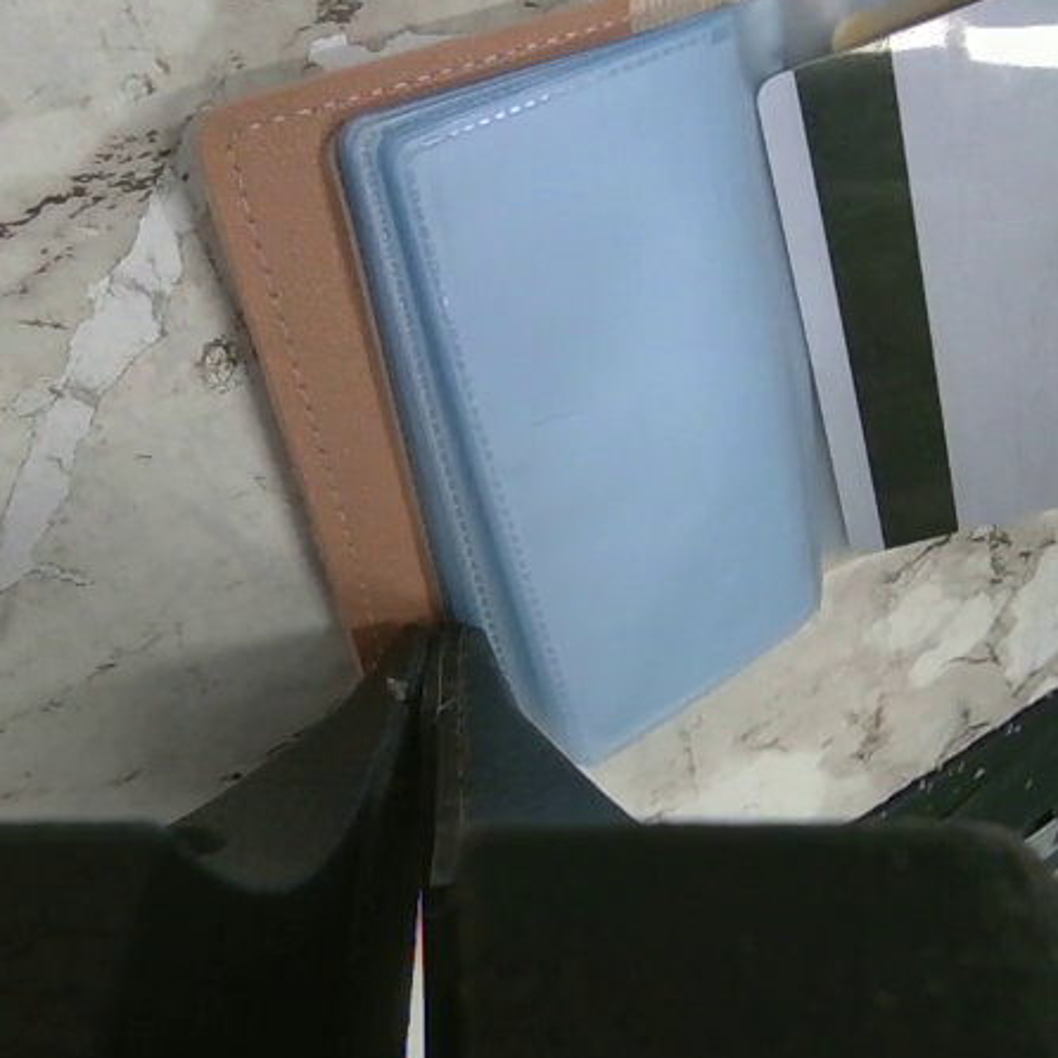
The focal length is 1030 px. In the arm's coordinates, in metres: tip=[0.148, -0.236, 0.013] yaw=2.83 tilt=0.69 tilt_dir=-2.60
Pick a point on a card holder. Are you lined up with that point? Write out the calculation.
Card holder: pixel (561, 190)
Where the gripper would land if lowered vertically: (417, 631)
Offset right in the picture ≈ 0.014 m
Offset up in the picture ≈ 0.063 m
Picture right, in the arm's axes = (cos(yaw), sin(yaw)) = (cos(2.83), sin(2.83)) = (-0.952, 0.307)
Picture up, in the arm's axes = (-sin(yaw), cos(yaw)) = (-0.307, -0.952)
Move = offset right × picture right + offset up × picture up = 0.014 × (-0.952, 0.307) + 0.063 × (-0.307, -0.952) = (-0.033, -0.056) m
New position = tip + move = (0.148, -0.236) + (-0.033, -0.056) = (0.115, -0.292) m
Length of the move = √((-0.033)² + (-0.056)²) = 0.065 m
Lined up (within 0.02 m)? 0.065 ≥ 0.02, so no
